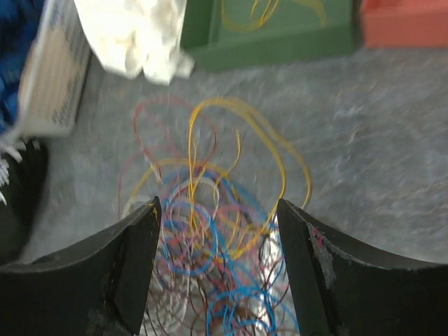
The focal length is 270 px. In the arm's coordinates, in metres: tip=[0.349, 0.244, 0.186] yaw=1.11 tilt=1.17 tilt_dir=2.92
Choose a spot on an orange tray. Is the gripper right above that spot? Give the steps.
Orange tray: pixel (393, 22)
Spot straight below the gripper: (297, 220)
Error right in the image ≈ 0.108 m
Error up in the image ≈ 0.164 m
Image right, in the arm's axes = (cos(yaw), sin(yaw)) = (cos(1.11), sin(1.11)) = (0.445, 0.896)
Image up, in the arm's axes = (-sin(yaw), cos(yaw)) = (-0.896, 0.445)
Move = error right × image right + error up × image up = 0.108 × (0.445, 0.896) + 0.164 × (-0.896, 0.445) = (-0.099, 0.170) m
New position = tip + move = (0.349, 0.244) + (-0.099, 0.170) = (0.250, 0.414) m
Distance to move = √((-0.099)² + 0.170²) = 0.197 m
Lined up (within 0.02 m)? 0.197 ≥ 0.02, so no
